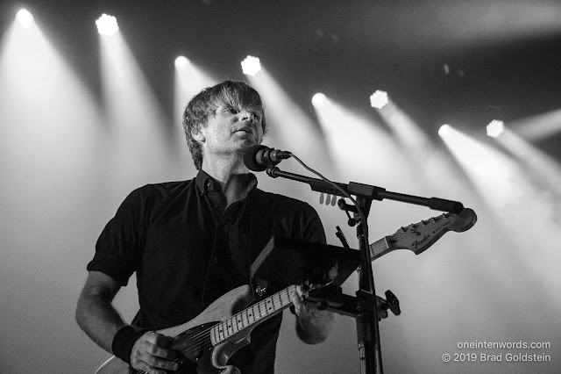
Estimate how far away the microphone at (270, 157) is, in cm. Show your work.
Edge pixels: (247, 168), (290, 152)
Real span parallel to the image plane ~ 18.7 cm
Span in pixels = sqrt((290 - 247)**2 + (168 - 152)**2) = 46 px
Focal length ~ 580 px
Distance = focal length * real span / span in pixels = 580 * 18.7 / 46 = 235.8 cm
